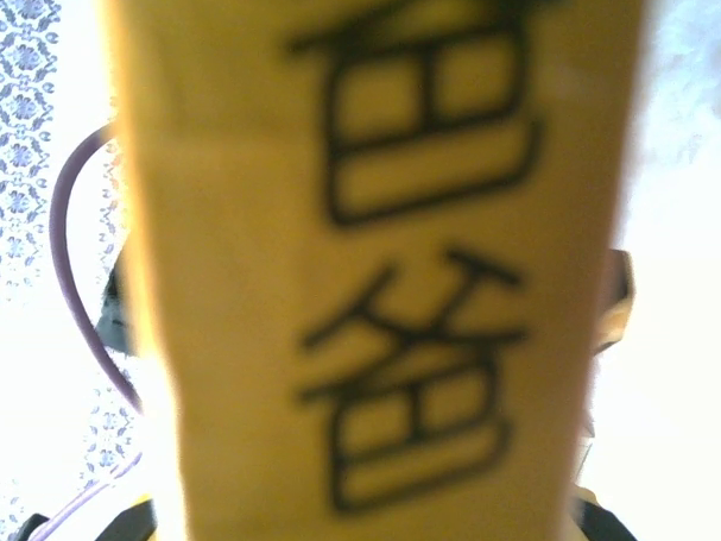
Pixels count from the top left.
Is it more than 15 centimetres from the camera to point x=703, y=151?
Yes.

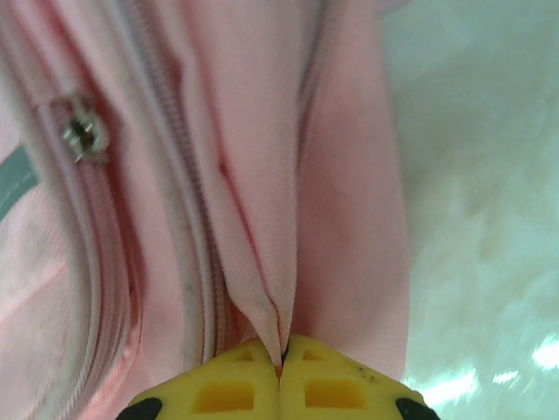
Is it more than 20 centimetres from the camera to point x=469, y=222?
No.

